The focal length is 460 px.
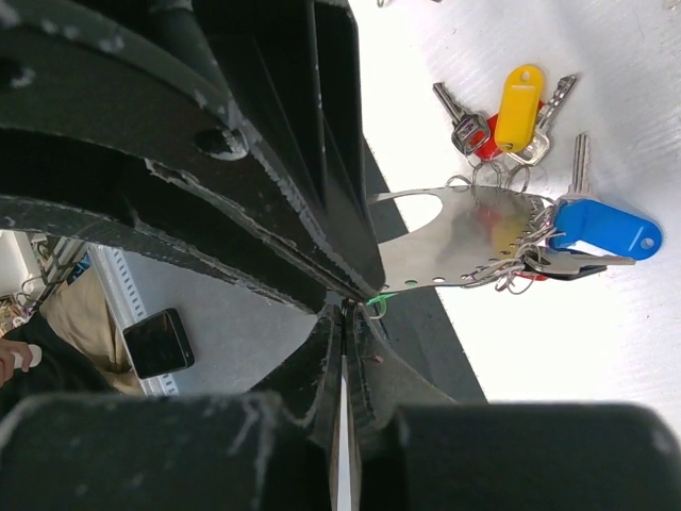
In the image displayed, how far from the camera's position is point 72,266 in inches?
31.11

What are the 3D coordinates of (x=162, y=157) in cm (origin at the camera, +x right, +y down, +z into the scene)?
(-2.8, -1.6, 7.3)

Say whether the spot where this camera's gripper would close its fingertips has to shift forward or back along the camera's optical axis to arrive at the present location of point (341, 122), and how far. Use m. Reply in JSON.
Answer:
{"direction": "back", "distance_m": 0.027}

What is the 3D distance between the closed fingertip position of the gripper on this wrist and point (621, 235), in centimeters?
17.3

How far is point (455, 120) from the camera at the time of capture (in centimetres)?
29.3

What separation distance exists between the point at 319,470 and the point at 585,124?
0.258 metres

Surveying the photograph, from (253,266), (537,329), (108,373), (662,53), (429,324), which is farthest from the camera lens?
(108,373)

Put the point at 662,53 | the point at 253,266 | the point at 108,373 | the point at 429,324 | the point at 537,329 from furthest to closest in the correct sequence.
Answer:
the point at 108,373 → the point at 429,324 → the point at 537,329 → the point at 662,53 → the point at 253,266

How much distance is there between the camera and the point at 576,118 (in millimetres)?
249

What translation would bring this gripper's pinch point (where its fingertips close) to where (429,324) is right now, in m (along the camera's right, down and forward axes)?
(0.065, 0.032, 0.193)

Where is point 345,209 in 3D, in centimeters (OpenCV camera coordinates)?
(0.1, -1.2, 12.3)

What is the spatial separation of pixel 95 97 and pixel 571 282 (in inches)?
10.73

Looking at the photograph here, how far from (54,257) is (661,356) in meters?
0.854

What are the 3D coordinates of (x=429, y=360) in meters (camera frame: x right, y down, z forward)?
(0.068, 0.080, 0.349)

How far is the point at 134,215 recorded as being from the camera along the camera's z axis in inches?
3.66

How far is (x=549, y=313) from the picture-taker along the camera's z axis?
0.281 metres

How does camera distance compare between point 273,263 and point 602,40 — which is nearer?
point 273,263

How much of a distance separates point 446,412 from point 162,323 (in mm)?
618

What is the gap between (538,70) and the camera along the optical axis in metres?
0.254

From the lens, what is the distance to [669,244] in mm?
233

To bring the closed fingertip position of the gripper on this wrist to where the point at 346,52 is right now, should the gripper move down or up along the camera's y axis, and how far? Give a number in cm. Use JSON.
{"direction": "up", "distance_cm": 7.0}

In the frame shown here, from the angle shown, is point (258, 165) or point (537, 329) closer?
point (258, 165)

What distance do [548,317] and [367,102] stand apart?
0.635 ft

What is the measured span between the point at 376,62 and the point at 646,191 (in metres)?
0.191

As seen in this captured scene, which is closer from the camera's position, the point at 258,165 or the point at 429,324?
the point at 258,165

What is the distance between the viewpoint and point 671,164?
22.5 cm

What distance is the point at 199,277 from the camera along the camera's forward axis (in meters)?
0.536
